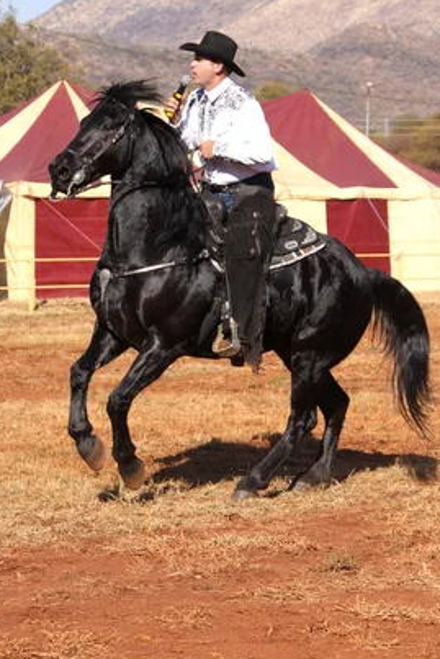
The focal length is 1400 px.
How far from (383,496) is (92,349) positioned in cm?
202

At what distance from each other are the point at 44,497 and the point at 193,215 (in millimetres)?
1947

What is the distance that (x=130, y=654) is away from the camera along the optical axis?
17.3ft

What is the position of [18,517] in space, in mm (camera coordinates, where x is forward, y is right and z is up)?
(8018, -1146, -1072)

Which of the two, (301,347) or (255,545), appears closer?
(255,545)

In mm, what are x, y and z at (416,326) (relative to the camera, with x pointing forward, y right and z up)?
(9605, 1350, 22)

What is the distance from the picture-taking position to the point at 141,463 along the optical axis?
8458 millimetres

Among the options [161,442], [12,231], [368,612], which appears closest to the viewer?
[368,612]

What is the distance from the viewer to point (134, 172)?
8373mm

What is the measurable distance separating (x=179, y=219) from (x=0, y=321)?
1476cm

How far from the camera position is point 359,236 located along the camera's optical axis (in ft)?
97.5

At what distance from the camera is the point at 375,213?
97.0ft

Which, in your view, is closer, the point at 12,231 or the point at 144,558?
the point at 144,558

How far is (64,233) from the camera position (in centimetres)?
2776

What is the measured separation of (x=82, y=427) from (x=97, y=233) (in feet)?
65.3

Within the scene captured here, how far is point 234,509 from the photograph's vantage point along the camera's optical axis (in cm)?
831

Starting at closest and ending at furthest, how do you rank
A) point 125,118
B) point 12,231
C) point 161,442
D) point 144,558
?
point 144,558
point 125,118
point 161,442
point 12,231

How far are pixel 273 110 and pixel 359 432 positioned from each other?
69.1 ft

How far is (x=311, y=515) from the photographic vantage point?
8.22 m

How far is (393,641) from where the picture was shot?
5.43 metres

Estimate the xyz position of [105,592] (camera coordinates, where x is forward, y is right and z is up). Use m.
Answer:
(6.30, -0.51, -1.18)

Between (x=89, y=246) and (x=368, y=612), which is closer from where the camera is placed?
(x=368, y=612)

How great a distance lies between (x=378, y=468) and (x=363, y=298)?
1247 millimetres
